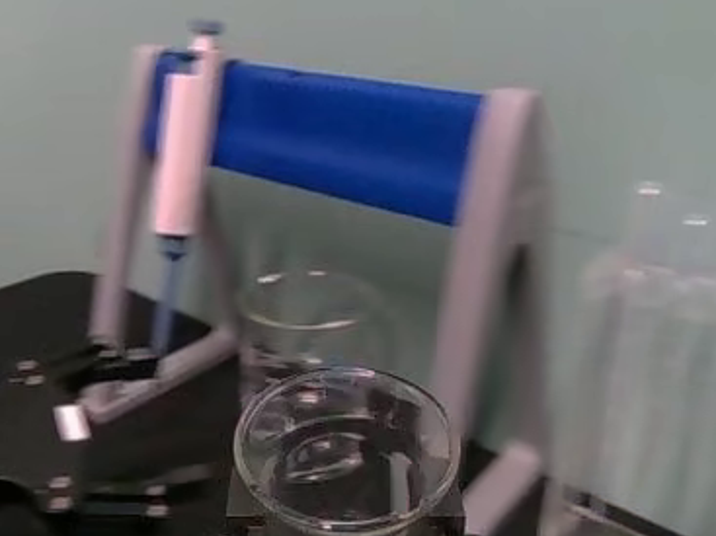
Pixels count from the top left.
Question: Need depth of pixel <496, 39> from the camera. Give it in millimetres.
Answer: roughly 469 mm

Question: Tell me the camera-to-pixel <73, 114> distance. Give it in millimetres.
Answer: roughly 763 mm

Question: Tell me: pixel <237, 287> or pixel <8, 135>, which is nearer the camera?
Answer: pixel <237, 287>

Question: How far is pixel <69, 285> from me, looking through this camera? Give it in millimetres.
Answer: roughly 773 mm

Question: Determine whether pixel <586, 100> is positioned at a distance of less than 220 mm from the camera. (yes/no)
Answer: no

